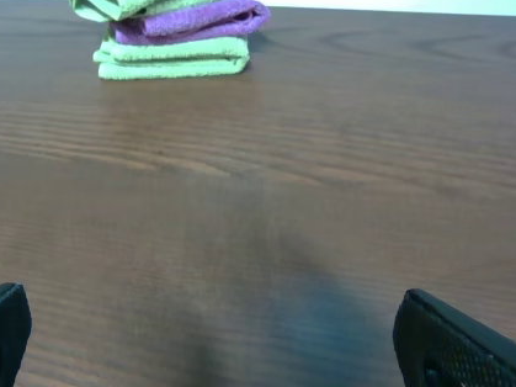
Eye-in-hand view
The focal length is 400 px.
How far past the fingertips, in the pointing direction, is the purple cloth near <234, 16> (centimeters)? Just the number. 37.4
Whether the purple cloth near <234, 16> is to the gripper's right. yes
